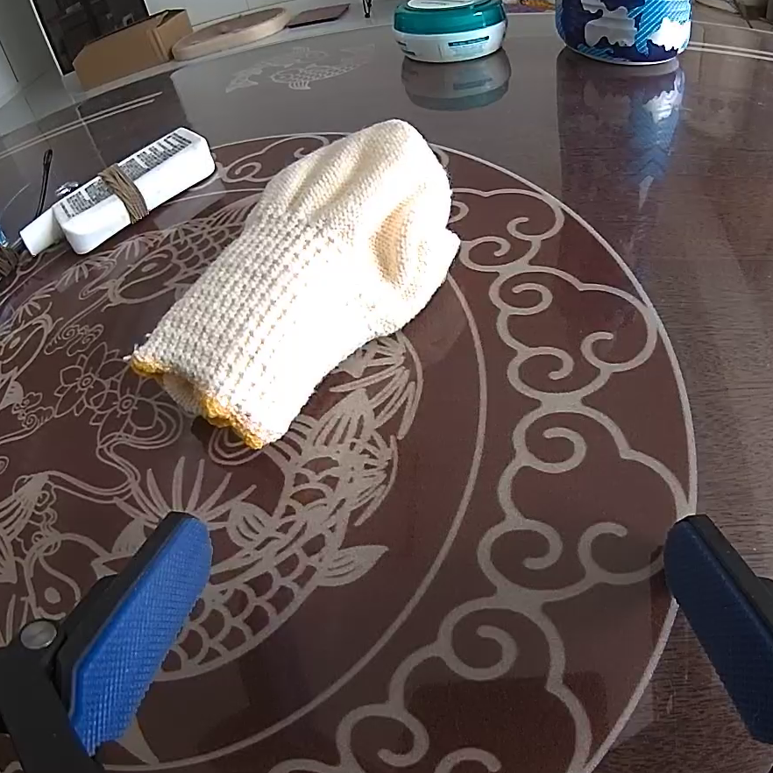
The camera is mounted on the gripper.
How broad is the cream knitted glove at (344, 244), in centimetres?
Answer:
5.1 cm
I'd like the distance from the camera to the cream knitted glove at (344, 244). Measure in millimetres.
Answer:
142 mm
